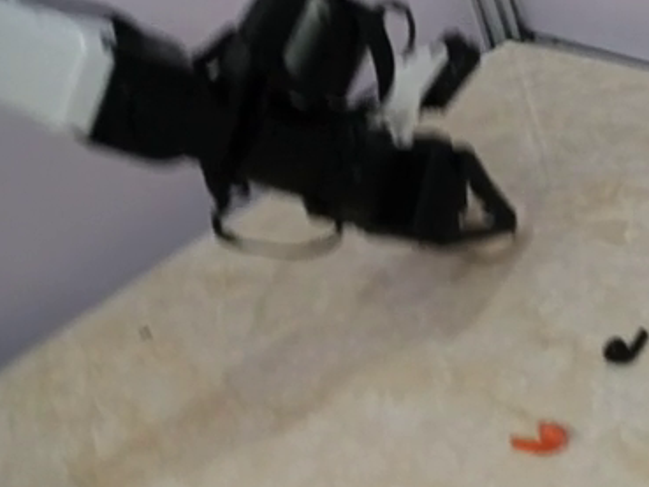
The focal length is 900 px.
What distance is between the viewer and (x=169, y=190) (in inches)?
33.58

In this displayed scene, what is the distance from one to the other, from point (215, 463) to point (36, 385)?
0.235 metres

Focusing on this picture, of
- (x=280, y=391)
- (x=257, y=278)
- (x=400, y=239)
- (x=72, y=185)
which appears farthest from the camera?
(x=72, y=185)

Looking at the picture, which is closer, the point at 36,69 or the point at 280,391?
the point at 36,69

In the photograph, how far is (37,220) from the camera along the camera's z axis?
79.8 cm

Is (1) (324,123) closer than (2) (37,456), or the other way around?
(1) (324,123)

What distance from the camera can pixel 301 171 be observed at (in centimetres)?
52.1

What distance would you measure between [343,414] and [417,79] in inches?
8.58

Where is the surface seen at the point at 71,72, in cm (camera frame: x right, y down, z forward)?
(-13.1, -8.7, 45.3)

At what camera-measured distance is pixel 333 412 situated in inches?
22.23

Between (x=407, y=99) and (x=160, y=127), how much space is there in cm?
16.6

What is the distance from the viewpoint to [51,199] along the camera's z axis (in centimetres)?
79.9

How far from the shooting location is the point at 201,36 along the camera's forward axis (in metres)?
0.822

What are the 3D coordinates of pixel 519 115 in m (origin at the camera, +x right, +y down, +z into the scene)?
(0.174, -0.115, 0.783)

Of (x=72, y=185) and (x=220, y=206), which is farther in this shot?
(x=72, y=185)

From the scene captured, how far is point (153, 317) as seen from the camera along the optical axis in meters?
0.746

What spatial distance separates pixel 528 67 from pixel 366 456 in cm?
47.7

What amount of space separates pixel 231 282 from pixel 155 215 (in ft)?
0.492

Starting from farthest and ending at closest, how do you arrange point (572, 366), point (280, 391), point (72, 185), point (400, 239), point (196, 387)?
point (72, 185)
point (196, 387)
point (280, 391)
point (400, 239)
point (572, 366)

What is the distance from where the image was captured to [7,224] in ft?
2.578

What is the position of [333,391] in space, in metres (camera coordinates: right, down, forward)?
(0.005, 0.096, 0.582)

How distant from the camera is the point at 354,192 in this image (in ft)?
1.774

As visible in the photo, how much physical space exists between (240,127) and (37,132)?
1.139 ft
